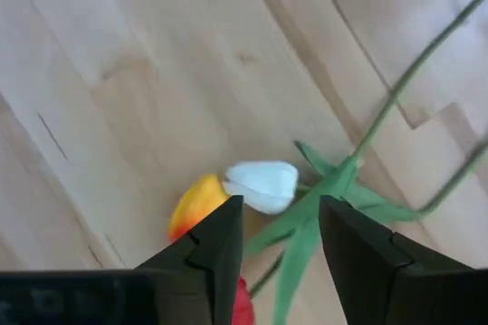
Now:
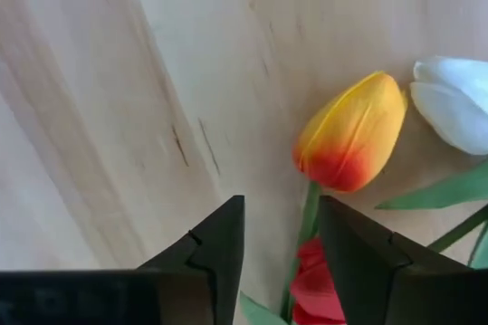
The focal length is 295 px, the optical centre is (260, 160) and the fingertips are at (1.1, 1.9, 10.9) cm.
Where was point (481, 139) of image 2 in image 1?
[268, 206]
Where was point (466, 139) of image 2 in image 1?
[262, 207]
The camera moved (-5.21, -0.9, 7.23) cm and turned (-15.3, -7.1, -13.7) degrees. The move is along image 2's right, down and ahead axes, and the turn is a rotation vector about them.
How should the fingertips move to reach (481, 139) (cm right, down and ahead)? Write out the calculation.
Match in image 1: (268, 206)
Lens distortion: small
Without the rotation = (268, 206) rotated by (15.3, 7.1, 13.7) degrees = (303, 132)
Shift in x = 303 − 481 = -178 px
Pixels from centre = 303 − 260 = 43 px
Depth = (focal length × move right − pixels from centre × move ahead) ÷ shift = (295 × (-5.21) − 43 × 7.23) ÷ (-178) = (-1536.95 − 310.89) ÷ (-178) = -1847.84 ÷ (-178) = 10.4 cm
Right of the camera = (x − centre x) × depth ÷ focal length = (481 − 260) × 10.4 ÷ 295 = 7.8 cm
Down from the camera = (y − centre y) × depth ÷ focal length = (139 − 160) × 10.4 ÷ 295 = -0.7 cm
Offset = (right, down, depth) − fingertips = (7.8, -0.7, 10.4) − (1.1, 1.9, 10.9) = (6.7, -2.6, -0.5) cm
If I closed now, would that point be between the fingertips? no
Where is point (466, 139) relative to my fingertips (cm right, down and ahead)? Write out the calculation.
Match in image 1: (262, 207)
Lens distortion: small
Without the rotation = (262, 207) rotated by (15.3, 7.1, 13.7) degrees = (297, 132)
Shift in x = 297 − 466 = -169 px
Pixels from centre = 297 − 260 = 37 px
Depth = (focal length × move right − pixels from centre × move ahead) ÷ shift = (295 × (-5.21) − 37 × 7.23) ÷ (-169) = (-1536.95 − 267.51) ÷ (-169) = -1804.46 ÷ (-169) = 10.7 cm
Right of the camera = (x − centre x) × depth ÷ focal length = (466 − 260) × 10.7 ÷ 295 = 7.5 cm
Down from the camera = (y − centre y) × depth ÷ focal length = (139 − 160) × 10.7 ÷ 295 = -0.8 cm
Offset = (right, down, depth) − fingertips = (7.5, -0.8, 10.7) − (1.1, 1.9, 10.9) = (6.4, -2.7, -0.2) cm
If I closed now, would that point be between the fingertips? no
